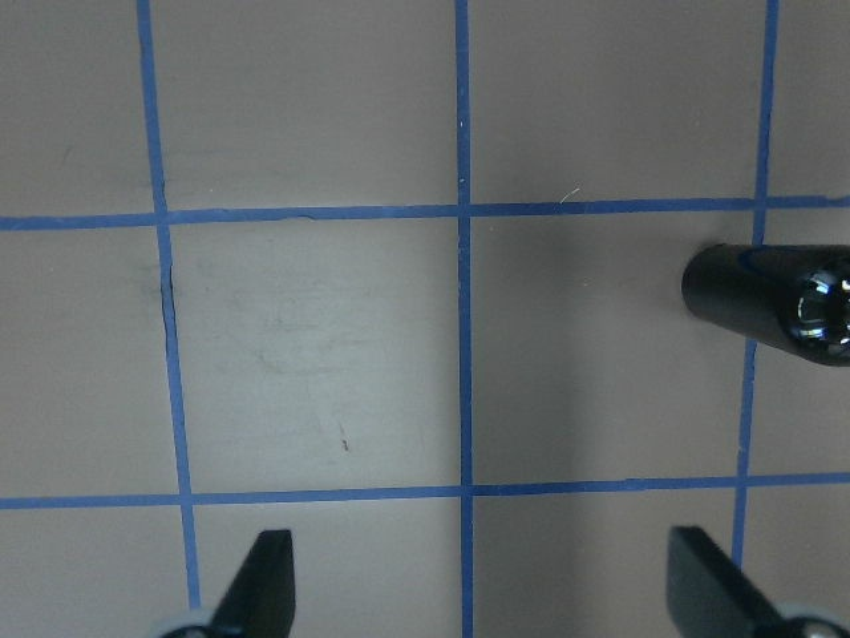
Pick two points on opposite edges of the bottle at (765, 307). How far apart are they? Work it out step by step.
Physical size ≈ 6.6 cm
Endpoints: (765, 344), (766, 247)
Apparent size = sqrt((766 - 765)^2 + (344 - 247)^2) = 97 px
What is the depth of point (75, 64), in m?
0.466
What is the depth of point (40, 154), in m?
0.476
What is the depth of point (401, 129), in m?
0.480
